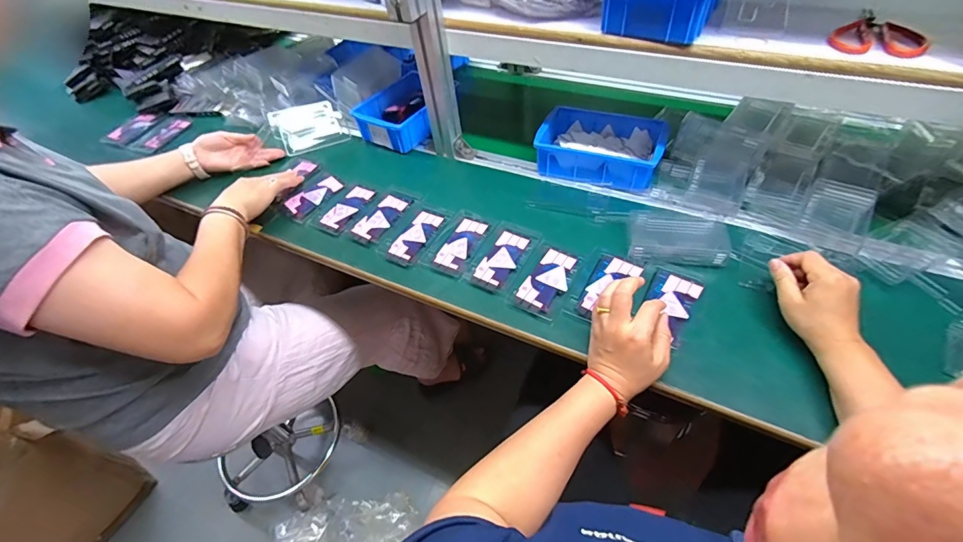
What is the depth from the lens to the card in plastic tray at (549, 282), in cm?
59.8
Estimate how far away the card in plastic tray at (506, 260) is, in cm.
63.3
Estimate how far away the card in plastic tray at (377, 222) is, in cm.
71.4
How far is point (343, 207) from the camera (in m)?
0.734
